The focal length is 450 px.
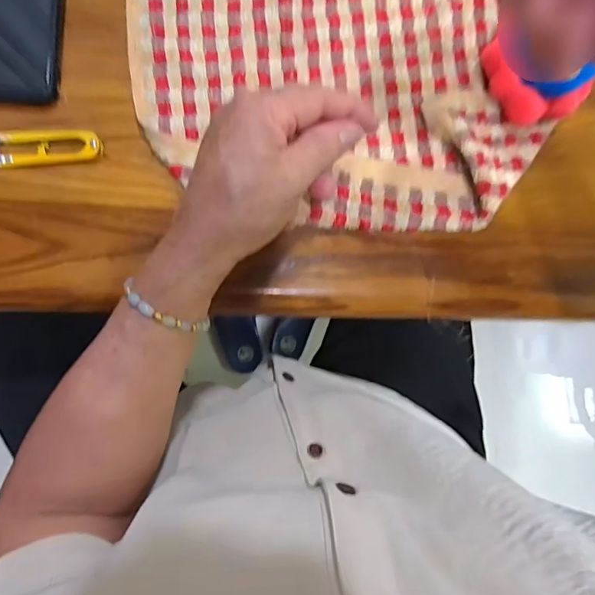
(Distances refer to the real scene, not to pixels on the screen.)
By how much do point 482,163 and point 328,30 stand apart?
0.144 metres

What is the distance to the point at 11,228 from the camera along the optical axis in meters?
0.282

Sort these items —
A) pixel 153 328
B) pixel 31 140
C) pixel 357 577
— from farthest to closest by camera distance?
pixel 31 140 → pixel 153 328 → pixel 357 577

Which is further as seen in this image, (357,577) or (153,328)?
(153,328)

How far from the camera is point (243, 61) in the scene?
1.020 feet

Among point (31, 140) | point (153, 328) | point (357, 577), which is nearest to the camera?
point (357, 577)

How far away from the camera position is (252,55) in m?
0.312

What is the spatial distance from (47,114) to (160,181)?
9.1 cm

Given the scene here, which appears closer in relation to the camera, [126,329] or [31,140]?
[126,329]

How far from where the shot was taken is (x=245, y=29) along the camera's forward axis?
313mm

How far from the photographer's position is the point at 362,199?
317mm

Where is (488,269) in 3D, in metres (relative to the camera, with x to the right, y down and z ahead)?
(0.136, -0.020, 0.337)

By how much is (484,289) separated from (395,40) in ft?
0.628

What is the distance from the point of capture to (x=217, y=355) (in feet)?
3.351

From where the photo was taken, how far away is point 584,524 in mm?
275

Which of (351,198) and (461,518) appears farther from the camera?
(351,198)

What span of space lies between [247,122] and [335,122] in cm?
5.8

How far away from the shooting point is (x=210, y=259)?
229mm

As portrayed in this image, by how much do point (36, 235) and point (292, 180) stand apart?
0.181m

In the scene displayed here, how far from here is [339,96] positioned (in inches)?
9.84

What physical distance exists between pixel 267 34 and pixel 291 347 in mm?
795

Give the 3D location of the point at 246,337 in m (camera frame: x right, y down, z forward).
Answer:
(-0.124, 0.092, 1.038)

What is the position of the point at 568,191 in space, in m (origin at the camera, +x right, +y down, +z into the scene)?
(0.202, -0.081, 0.360)
